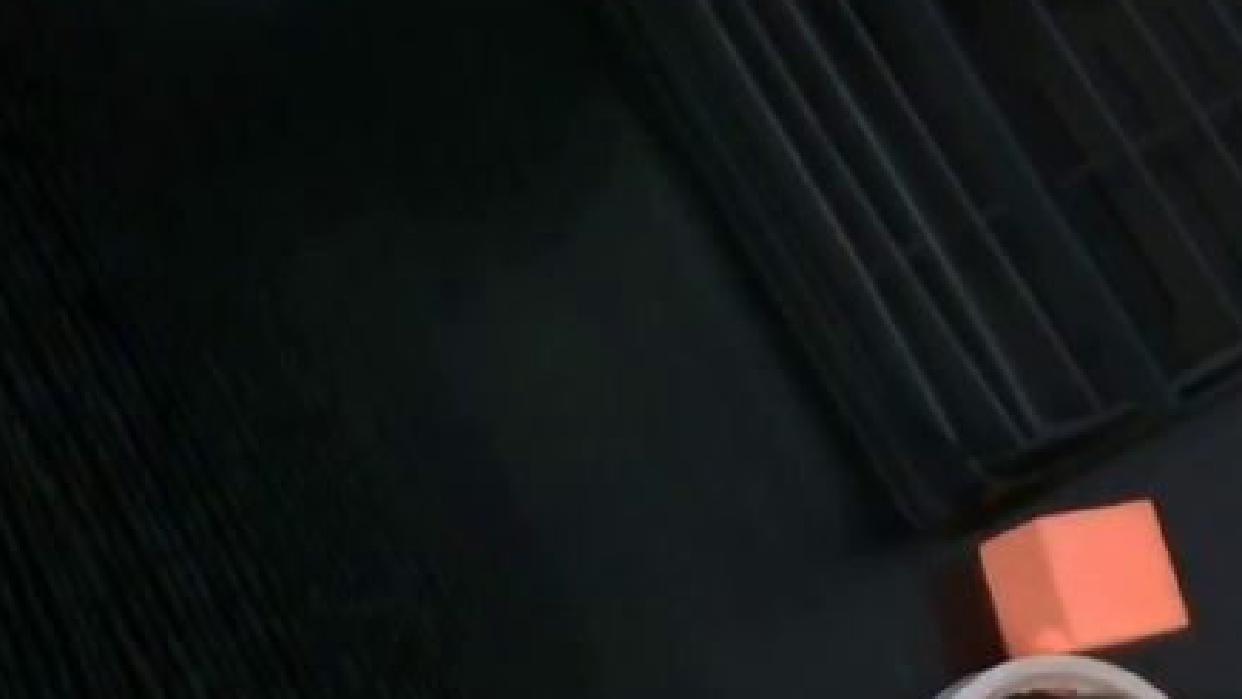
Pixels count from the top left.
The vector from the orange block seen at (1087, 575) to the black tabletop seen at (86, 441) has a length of 0.281 m.
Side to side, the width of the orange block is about 0.053 m.
